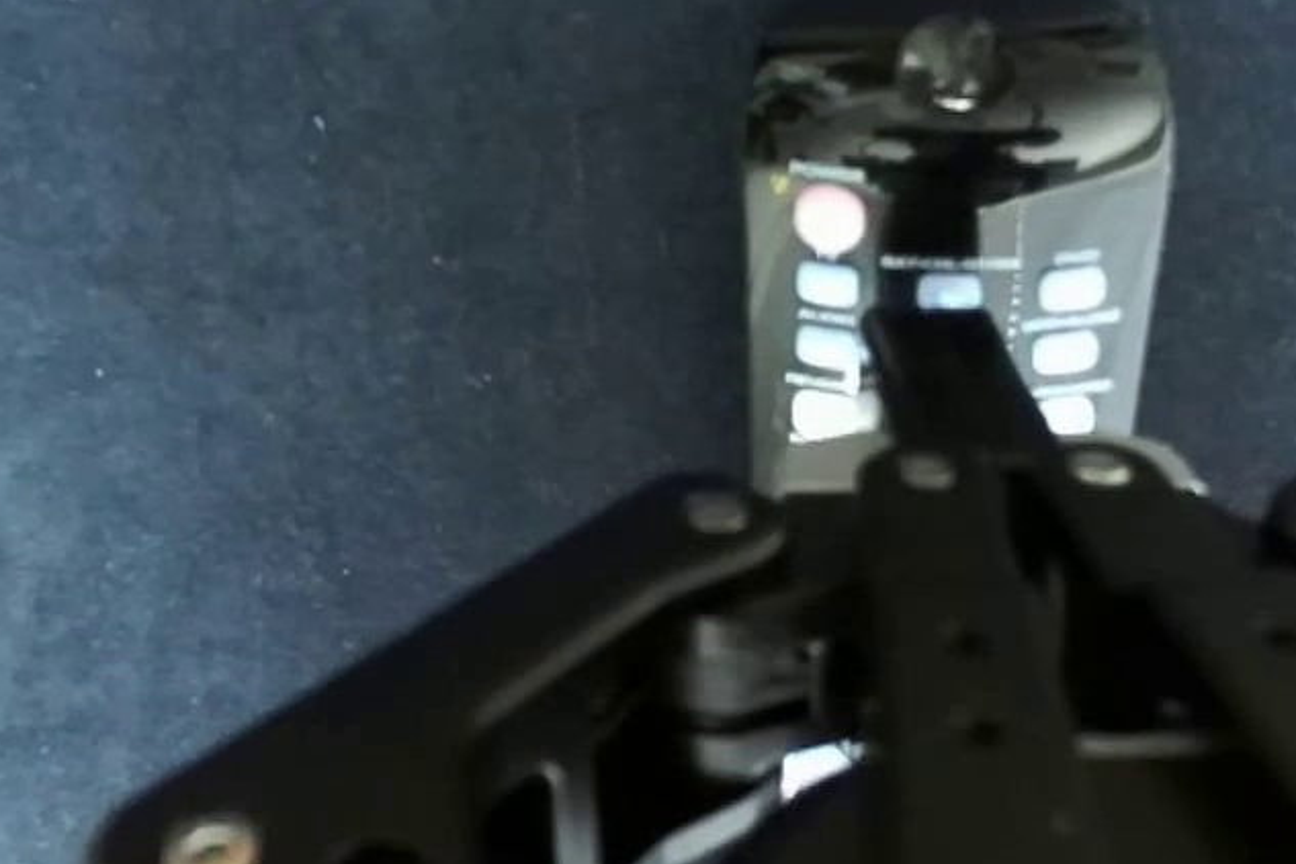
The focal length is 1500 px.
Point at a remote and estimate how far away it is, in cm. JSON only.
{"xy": [959, 109], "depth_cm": 17.5}
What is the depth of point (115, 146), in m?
0.198
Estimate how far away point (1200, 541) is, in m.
0.115
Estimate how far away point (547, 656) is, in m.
0.102
